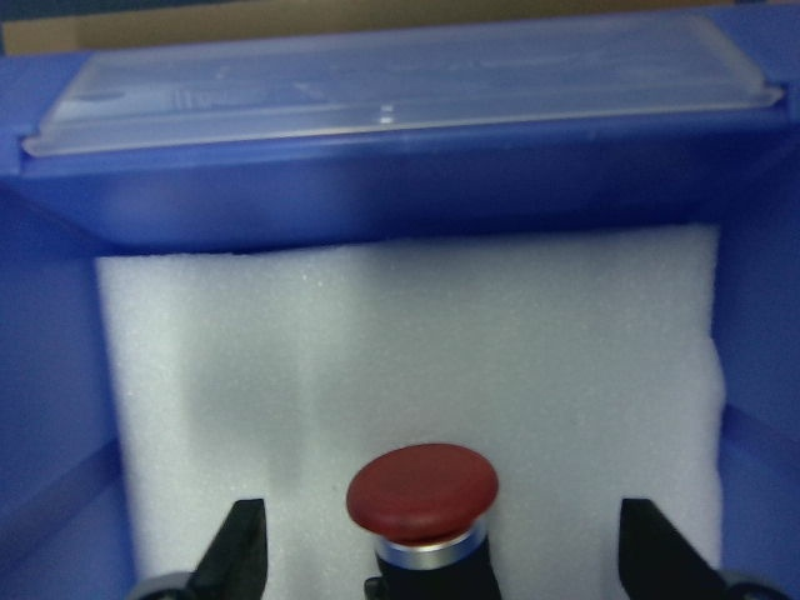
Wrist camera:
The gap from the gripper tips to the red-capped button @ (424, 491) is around 0.8cm.
